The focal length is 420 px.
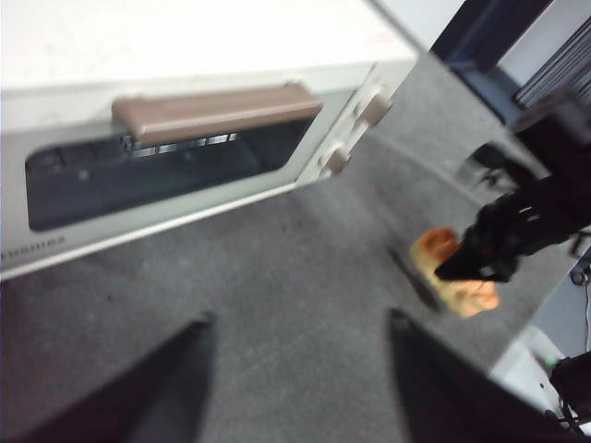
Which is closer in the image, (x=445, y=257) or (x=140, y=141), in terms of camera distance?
(x=140, y=141)

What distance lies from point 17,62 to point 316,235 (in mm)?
341

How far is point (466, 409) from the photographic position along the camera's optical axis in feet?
0.236

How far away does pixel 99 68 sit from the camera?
0.202 metres

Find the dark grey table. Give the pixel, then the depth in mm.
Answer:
[305, 277], 441 mm

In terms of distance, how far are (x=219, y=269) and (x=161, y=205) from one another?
3.62 inches

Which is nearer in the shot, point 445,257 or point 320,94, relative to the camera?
point 320,94

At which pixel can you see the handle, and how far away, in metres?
(217, 111), 0.238 metres

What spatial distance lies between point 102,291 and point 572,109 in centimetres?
40.4

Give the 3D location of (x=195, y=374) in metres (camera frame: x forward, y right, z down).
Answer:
(0.100, -0.026, 0.036)

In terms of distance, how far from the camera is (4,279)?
1.033ft

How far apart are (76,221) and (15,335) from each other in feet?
0.306

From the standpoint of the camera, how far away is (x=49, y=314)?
31.5 centimetres

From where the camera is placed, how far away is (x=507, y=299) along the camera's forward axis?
1.880 ft

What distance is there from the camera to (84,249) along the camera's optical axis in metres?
0.325

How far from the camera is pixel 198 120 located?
0.227 m

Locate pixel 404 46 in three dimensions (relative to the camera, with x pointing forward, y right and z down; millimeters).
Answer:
(374, 91, -156)

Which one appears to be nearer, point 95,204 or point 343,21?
point 95,204

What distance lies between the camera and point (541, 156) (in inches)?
13.99
